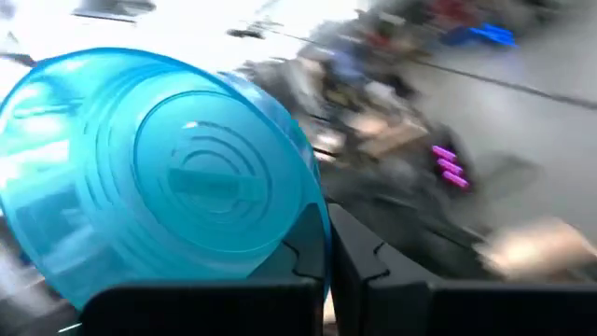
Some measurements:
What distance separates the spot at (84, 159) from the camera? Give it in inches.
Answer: 5.1 inches
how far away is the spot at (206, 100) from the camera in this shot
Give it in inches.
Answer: 4.6 inches
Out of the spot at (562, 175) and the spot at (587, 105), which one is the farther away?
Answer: the spot at (587, 105)
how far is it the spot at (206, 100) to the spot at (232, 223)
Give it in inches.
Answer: 2.0 inches
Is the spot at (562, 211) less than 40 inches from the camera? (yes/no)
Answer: no
